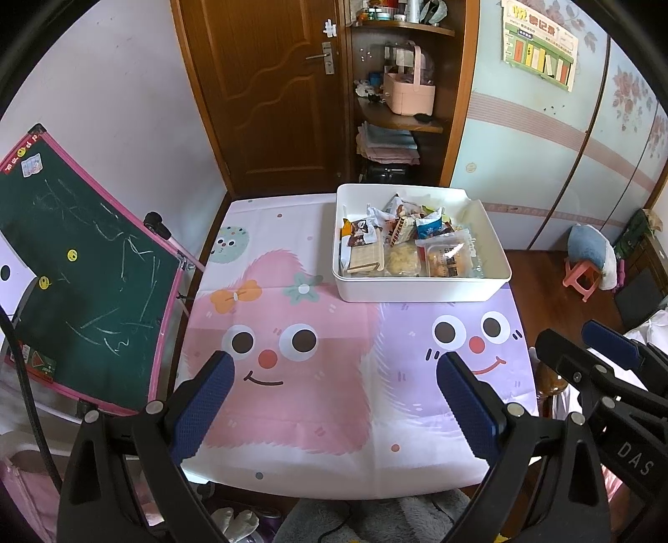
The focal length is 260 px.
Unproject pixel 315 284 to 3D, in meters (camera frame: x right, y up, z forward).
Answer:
(-0.031, -0.002, 0.488)

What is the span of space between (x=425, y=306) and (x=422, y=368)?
0.12 m

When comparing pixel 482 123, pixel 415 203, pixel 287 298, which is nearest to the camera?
pixel 287 298

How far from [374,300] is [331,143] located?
50.49 inches

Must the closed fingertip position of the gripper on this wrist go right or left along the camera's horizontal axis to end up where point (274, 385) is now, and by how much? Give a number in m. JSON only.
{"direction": "left", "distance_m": 0.094}

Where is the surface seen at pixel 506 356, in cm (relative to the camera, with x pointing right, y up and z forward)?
(31.7, -13.3, 37.5)

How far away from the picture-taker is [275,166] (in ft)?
5.02

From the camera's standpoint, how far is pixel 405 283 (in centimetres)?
38.7

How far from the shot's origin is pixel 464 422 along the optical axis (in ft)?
0.26

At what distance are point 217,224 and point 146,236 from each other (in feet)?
3.22

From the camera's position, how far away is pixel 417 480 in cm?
28.6

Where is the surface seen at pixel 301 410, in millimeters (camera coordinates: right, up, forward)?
(-47, -196, 362)

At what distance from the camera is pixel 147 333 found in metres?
0.55

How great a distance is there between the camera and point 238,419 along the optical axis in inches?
14.00

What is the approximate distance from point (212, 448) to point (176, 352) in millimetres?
929

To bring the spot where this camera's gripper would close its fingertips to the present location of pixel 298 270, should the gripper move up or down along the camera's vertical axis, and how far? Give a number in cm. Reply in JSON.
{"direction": "up", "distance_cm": 6.1}

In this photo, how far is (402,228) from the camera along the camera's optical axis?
1.535 feet

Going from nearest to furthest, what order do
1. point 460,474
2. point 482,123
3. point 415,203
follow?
point 460,474, point 415,203, point 482,123

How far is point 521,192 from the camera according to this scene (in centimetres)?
96.0

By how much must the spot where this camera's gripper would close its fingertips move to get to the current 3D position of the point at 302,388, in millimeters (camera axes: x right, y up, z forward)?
(-46, -132, 252)

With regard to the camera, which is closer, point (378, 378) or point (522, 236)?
point (378, 378)

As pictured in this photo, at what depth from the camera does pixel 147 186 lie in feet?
2.81

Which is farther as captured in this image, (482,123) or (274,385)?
(482,123)

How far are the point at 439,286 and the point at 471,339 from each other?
12.1cm

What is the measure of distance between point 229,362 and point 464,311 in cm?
44.0

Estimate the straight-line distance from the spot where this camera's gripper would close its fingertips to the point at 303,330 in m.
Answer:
0.32

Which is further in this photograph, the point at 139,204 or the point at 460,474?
the point at 139,204
